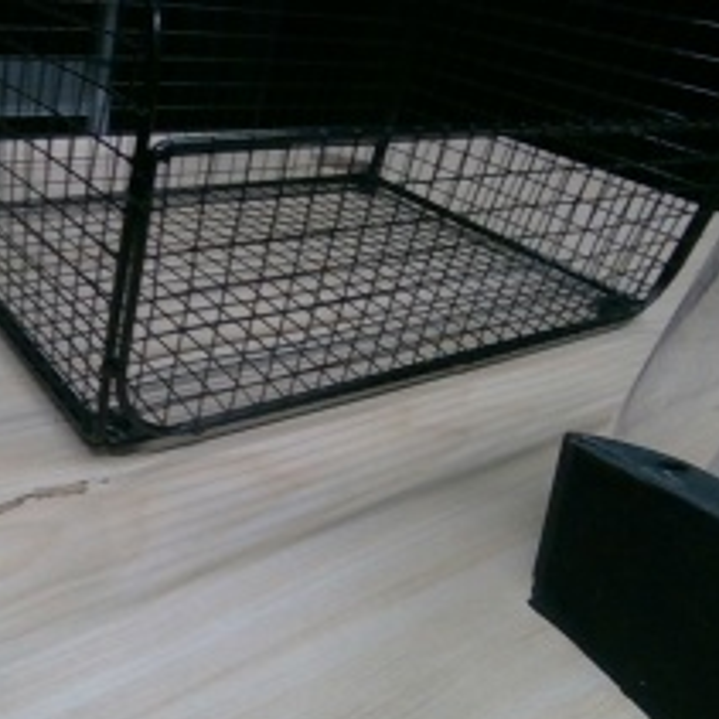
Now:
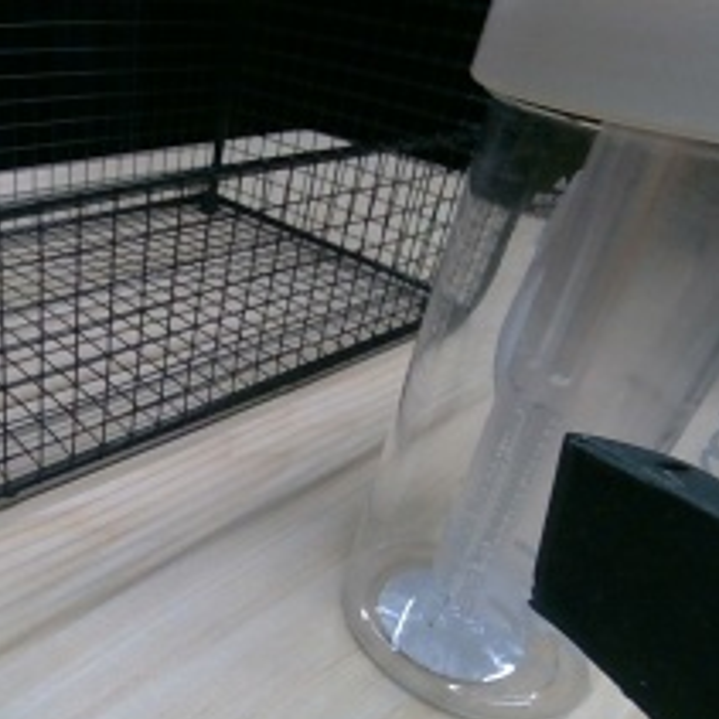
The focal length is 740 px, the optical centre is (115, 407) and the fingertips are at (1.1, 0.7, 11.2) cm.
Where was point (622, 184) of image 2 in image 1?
out of view
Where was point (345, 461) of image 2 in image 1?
[529, 445]
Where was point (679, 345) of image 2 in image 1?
out of view
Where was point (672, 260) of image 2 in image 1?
out of view
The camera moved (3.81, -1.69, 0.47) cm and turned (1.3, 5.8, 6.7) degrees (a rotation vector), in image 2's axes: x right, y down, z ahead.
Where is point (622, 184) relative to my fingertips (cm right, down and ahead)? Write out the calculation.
Match in image 1: out of view, so can't triangulate
Depth by eye ≈ 12.5 cm
Right of the camera = (x - centre x) · depth / focal length = (622 - 115) · 12.5 / 740 = 8.6 cm
Down from the camera = (y - centre y) · depth / focal length = (184 - 407) · 12.5 / 740 = -3.8 cm
From the fingertips = (right, down, depth) - fingertips = (8.6, -3.8, 12.5) - (1.1, 0.7, 11.2) = (7.5, -4.5, 1.3) cm
Between the fingers? no
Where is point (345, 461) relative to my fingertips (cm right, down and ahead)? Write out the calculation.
Match in image 1: (529, 445)
Lens distortion: small
Corrected for the turn = (529, 445) rotated by (-1.3, -5.8, -6.7) degrees = (438, 418)
Parallax in x = 438 - 345 = 93 px
Pixels from centre = 438 - 115 = 323 px
Depth = (focal length · move right - pixels from centre · move ahead) / parallax = (740 · 3.81 - 323 · 0.47) / 93 = (2819.4 - 151.81) / 93 = 2667.59 / 93 = 28.7 cm
Right of the camera = (x - centre x) · depth / focal length = (345 - 115) · 28.7 / 740 = 8.9 cm
Down from the camera = (y - centre y) · depth / focal length = (461 - 407) · 28.7 / 740 = 2.1 cm
From the fingertips = (right, down, depth) - fingertips = (8.9, 2.1, 28.7) - (1.1, 0.7, 11.2) = (7.8, 1.4, 17.5) cm
Between the fingers? no
